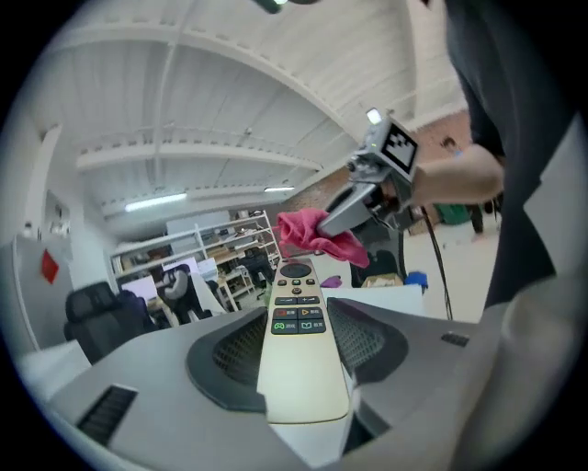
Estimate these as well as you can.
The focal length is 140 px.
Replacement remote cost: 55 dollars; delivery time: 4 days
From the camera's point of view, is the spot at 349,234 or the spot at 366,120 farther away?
Farther: the spot at 366,120
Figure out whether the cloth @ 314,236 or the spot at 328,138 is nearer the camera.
Looks like the cloth @ 314,236.
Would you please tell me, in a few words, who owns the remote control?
Sorry, the photo can't show that.
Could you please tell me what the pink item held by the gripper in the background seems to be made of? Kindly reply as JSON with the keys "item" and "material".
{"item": "pink cloth", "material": "fabric"}
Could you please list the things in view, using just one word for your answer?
Remote, cloth, gripper, chair, shelves, lights
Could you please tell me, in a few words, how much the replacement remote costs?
It costs 55 dollars.
